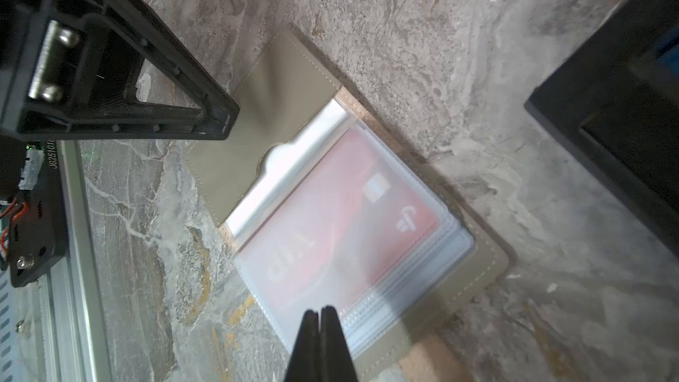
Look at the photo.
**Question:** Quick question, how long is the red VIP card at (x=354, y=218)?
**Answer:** Approximately 8.6 centimetres.

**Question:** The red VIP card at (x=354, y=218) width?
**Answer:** About 5.4 centimetres across.

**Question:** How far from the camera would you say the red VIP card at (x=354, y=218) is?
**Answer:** Somewhere near 12.8 centimetres.

